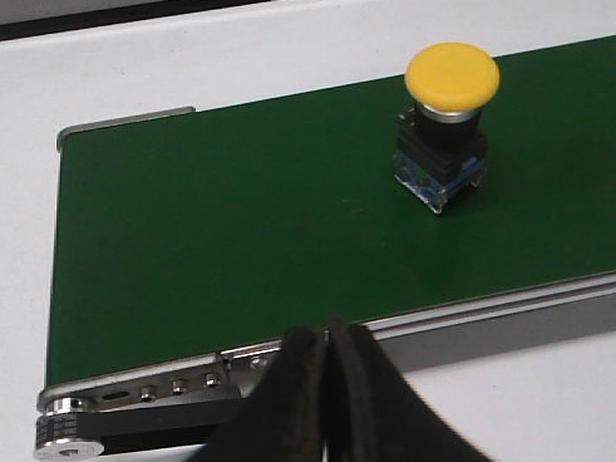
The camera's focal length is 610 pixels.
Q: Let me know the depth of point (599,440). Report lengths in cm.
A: 30.6 cm
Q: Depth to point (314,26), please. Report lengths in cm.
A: 49.8 cm
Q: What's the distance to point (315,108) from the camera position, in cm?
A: 35.3 cm
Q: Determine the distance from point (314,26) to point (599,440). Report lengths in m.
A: 0.359 m
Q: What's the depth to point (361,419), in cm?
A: 8.3 cm
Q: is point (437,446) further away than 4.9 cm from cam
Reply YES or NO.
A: YES
